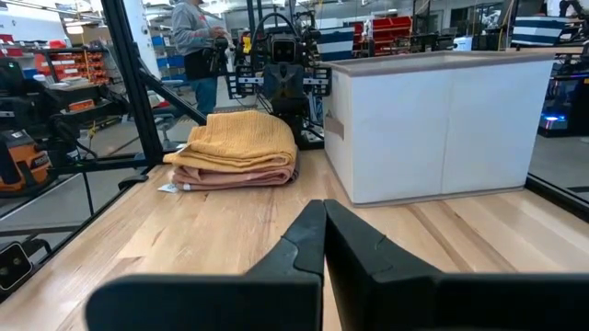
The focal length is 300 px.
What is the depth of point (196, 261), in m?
0.372
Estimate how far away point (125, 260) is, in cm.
38.4
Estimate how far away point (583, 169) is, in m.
2.487
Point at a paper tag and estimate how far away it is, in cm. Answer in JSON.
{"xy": [168, 188], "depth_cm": 61.8}
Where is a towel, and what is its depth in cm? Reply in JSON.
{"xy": [244, 142], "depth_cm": 63.5}
